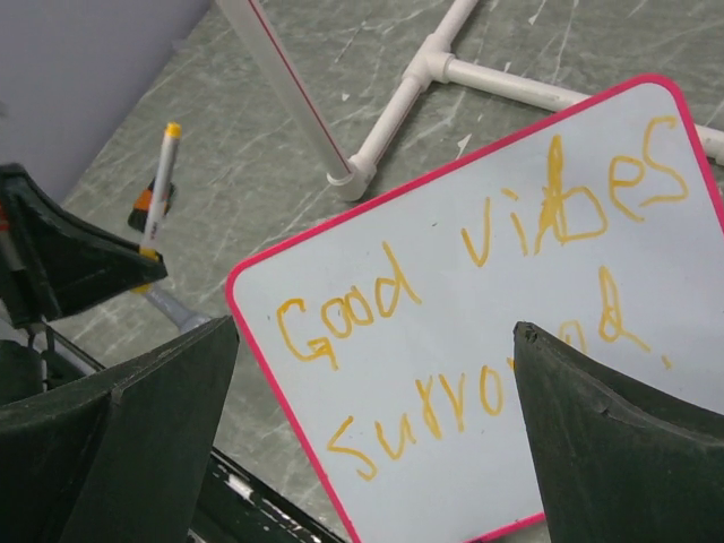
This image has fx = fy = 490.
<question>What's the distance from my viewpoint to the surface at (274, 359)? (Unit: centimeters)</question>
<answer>37.3</answer>
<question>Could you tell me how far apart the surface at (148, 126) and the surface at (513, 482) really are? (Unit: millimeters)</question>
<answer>668</answer>
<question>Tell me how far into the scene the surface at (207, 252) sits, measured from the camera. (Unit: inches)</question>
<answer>23.9</answer>
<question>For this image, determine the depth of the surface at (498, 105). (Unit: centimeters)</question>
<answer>56.1</answer>
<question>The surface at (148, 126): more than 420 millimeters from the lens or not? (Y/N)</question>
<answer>Y</answer>
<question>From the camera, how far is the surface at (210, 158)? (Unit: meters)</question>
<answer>0.665</answer>
